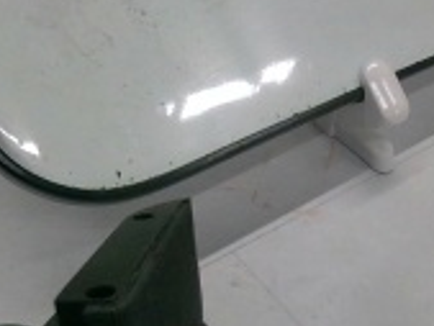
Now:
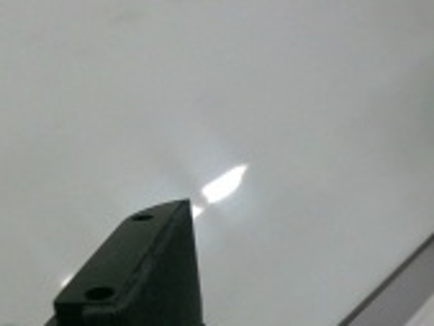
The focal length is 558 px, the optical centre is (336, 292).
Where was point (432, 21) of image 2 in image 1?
out of view
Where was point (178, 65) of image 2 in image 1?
out of view
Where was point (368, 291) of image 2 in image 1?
out of view
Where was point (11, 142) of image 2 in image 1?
out of view
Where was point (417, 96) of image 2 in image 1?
out of view
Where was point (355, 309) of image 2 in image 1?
out of view
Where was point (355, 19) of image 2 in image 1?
out of view
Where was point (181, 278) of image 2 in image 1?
on the gripper
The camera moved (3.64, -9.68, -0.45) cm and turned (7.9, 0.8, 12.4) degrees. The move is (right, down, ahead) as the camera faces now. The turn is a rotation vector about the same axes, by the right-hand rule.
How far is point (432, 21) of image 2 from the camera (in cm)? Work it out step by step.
In image 1: out of view, so can't triangulate
Depth ~ 31.7 cm
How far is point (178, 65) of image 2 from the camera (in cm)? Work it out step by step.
In image 1: out of view, so can't triangulate
Depth ~ 22.8 cm
